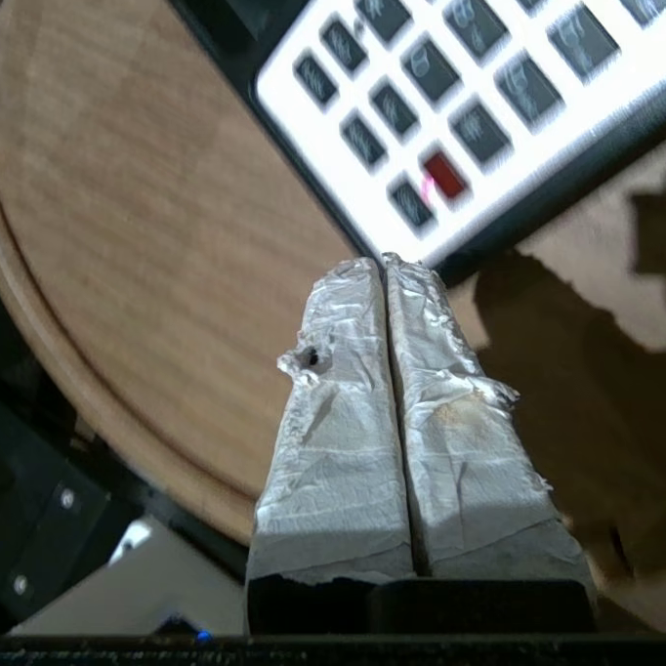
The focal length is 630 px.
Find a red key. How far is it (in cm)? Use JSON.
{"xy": [437, 166], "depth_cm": 16.0}
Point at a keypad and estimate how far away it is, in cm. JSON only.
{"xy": [473, 20], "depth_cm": 14.4}
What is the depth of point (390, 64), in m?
0.157
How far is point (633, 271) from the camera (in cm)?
17.3
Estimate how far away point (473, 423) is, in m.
0.088
